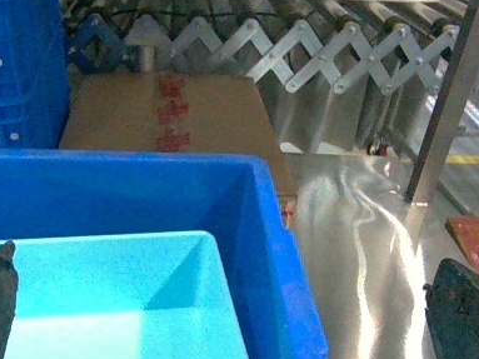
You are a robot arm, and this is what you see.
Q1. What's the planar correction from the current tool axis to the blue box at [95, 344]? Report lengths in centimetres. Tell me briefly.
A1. Move 9.3 centimeters left and 34.1 centimeters down.

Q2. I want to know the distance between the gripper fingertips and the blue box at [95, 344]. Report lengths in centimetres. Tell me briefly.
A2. It's 43.7 centimeters.

